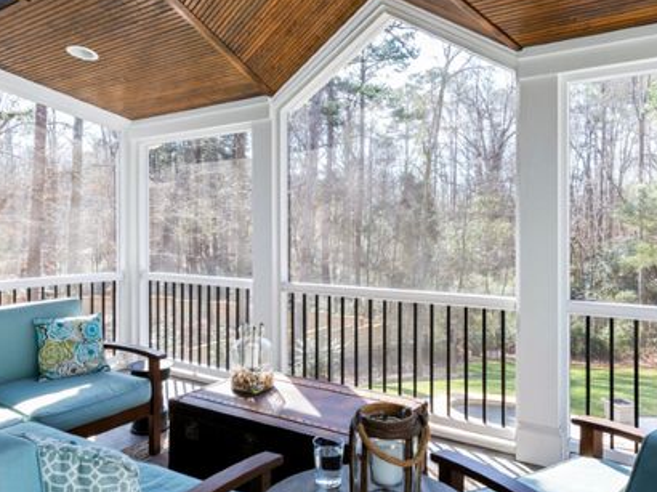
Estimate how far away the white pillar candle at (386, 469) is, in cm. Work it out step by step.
Opposite edges: (387, 439), (387, 488)
True size ~ 13.4 cm
Size in the image = 488 - 439 = 49 px
Focal length ~ 510 px
Distance from the camera = focal length * true size / size in the image = 510 * 13.4 / 49 = 139.5 cm
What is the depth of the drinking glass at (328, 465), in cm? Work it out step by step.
Opposite edges: (328, 438), (328, 488)
True size ~ 16.0 cm
Size in the image = 488 - 438 = 50 px
Distance from the camera = focal length * true size / size in the image = 510 * 16.0 / 50 = 163.2 cm
